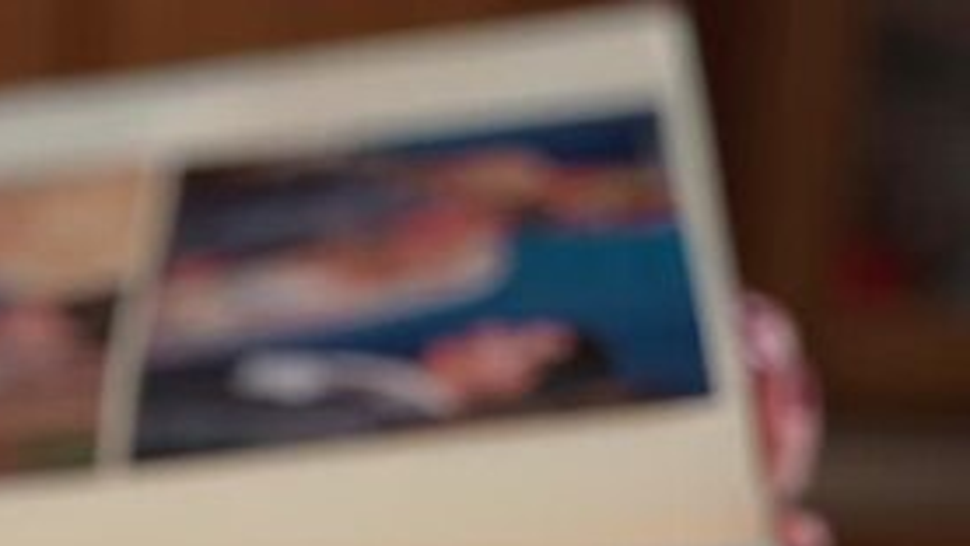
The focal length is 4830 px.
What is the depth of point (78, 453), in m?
1.045
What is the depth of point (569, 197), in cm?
108.4
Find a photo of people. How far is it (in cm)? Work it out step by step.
Position in the image: (418, 288)
Edge pixels: (152, 337), (684, 246)
Apparent span = √((684 − 152)² + (337 − 246)²) = 540 px
Real span ≈ 12.0 cm
Depth = focal length × real span / apparent span = 4830 × 12.0 / 540 = 107.3 cm
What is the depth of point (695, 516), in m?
0.986
